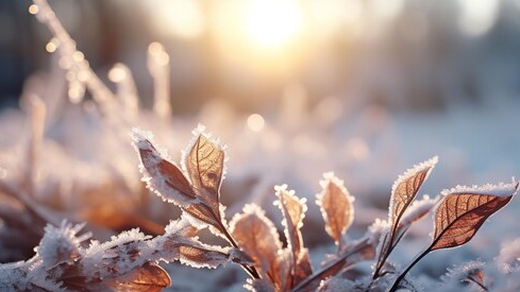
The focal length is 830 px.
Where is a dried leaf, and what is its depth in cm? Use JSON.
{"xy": [206, 174], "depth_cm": 34.6}
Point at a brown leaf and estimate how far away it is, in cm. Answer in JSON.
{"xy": [402, 203], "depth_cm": 34.4}
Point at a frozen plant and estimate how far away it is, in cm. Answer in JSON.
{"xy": [335, 212], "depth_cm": 36.0}
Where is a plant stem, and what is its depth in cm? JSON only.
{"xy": [404, 274], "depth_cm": 33.7}
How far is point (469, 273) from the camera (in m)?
0.33
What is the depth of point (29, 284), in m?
0.34
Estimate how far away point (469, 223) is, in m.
0.34
